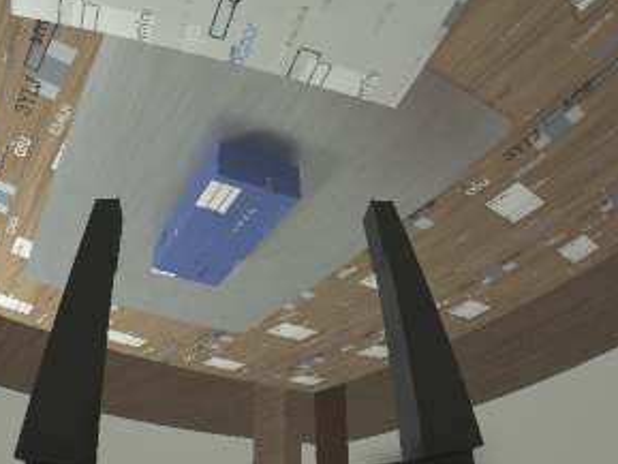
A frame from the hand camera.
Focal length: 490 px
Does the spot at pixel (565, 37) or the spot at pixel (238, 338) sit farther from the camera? The spot at pixel (238, 338).
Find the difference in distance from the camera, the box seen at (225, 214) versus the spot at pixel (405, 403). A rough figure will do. 32 cm.
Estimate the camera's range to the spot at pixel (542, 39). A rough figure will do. 33 cm.
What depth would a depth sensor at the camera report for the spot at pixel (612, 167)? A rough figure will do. 48 cm.
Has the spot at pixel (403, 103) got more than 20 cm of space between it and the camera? Yes.
